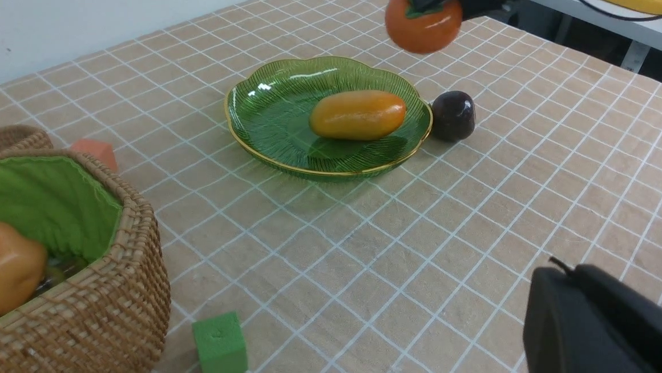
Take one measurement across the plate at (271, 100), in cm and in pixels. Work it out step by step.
Actual size ~ 24.7 cm
Edges: (228, 126), (431, 110)
Size in the image = sqrt((431 - 228)**2 + (126 - 110)**2) = 204 px
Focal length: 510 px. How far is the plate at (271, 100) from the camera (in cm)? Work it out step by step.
Depth = focal length * actual size / size in the image = 510 * 24.7 / 204 = 61.8 cm
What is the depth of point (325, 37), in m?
0.878
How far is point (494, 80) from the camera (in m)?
0.832
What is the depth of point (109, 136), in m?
0.611
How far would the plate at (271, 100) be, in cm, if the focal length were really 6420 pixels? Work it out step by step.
Depth = focal length * actual size / size in the image = 6420 * 24.7 / 204 = 777.3 cm
